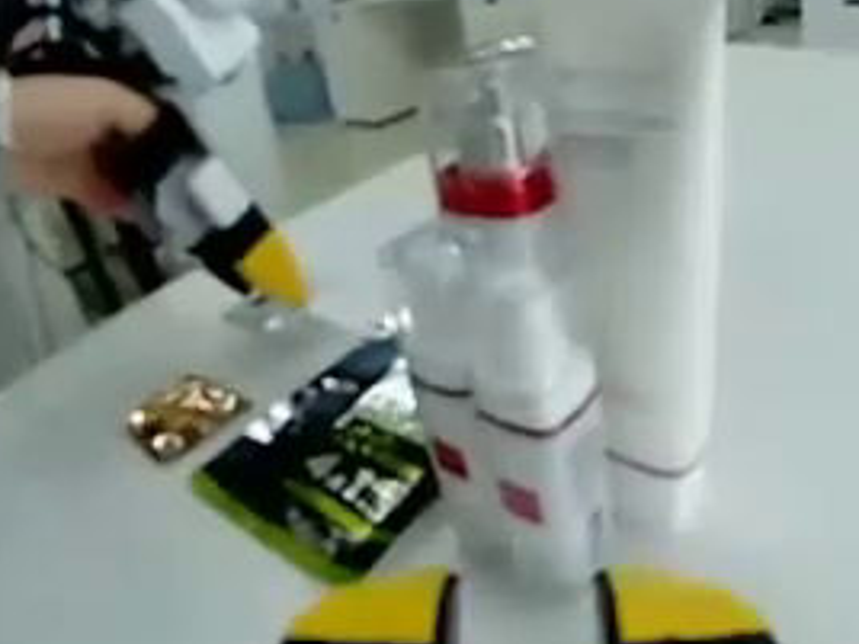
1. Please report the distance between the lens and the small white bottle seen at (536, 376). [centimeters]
Approximately 17.1 cm.
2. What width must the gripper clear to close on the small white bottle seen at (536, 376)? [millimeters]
Approximately 33 mm.
